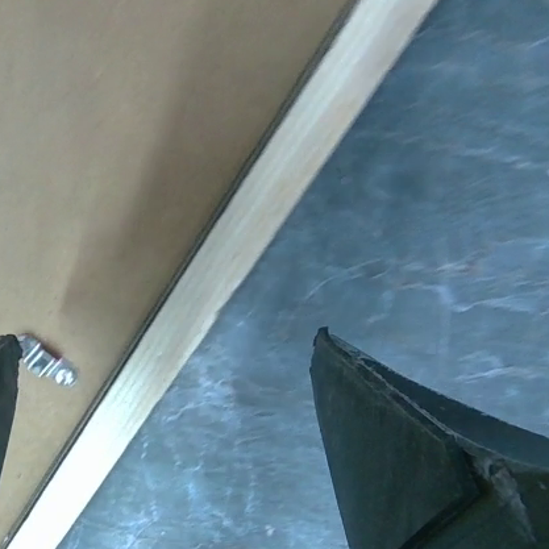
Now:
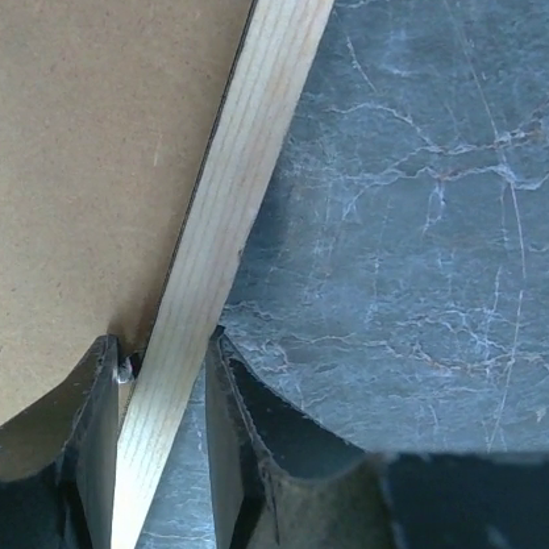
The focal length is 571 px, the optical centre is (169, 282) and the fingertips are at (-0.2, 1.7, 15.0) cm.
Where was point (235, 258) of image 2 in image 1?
[212, 314]
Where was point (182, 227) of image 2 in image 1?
[177, 277]
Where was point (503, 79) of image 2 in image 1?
[458, 221]
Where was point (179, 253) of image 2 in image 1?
[169, 299]
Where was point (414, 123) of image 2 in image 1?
[382, 236]
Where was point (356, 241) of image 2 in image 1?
[314, 318]
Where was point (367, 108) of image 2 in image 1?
[348, 216]
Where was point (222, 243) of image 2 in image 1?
[205, 300]
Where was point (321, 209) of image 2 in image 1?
[292, 286]
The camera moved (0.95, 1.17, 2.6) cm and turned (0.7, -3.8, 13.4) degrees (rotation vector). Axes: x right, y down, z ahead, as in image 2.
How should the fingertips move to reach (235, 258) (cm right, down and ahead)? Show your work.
Match in image 1: (212, 314)
Lens distortion: small
With the camera's turn undone = (212, 314) rotated by (-0.7, 3.8, -13.4) degrees = (257, 306)
Shift in y = 306 − 258 = 48 px
Pixels from centre = 306 − 282 = 24 px
Depth = (focal length × move down − pixels from centre × move ahead) / shift = (571 × 1.17 − 24 × 2.6) / 48 = (668.07 − 62.4) / 48 = 605.67 / 48 = 12.6 cm
Right of the camera = (x − centre x) × depth / focal length = (235 − 169) × 12.6 / 571 = 1.5 cm
Down from the camera = (y − centre y) × depth / focal length = (258 − 282) × 12.6 / 571 = -0.5 cm
Offset = (right, down, depth) − fingertips = (1.5, -0.5, 12.6) − (-0.2, 1.7, 15.0) = (1.7, -2.2, -2.4) cm
Between the fingers? no
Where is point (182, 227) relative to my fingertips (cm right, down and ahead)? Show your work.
Match in image 1: (177, 277)
Lens distortion: small
With the camera's turn undone = (177, 277) rotated by (-0.7, 3.8, -13.4) degrees = (214, 278)
Shift in y = 278 − 227 = 51 px
Pixels from centre = 278 − 282 = -4 px
Depth = (focal length × move down − pixels from centre × move ahead) / shift = (571 × 1.17 − (-4) × 2.6) / 51 = (668.07 − (-10.4)) / 51 = 678.47 / 51 = 13.3 cm
Right of the camera = (x − centre x) × depth / focal length = (182 − 169) × 13.3 / 571 = 0.3 cm
Down from the camera = (y − centre y) × depth / focal length = (227 − 282) × 13.3 / 571 = -1.3 cm
Offset = (right, down, depth) − fingertips = (0.3, -1.3, 13.3) − (-0.2, 1.7, 15.0) = (0.5, -3.0, -1.7) cm
Between the fingers? no
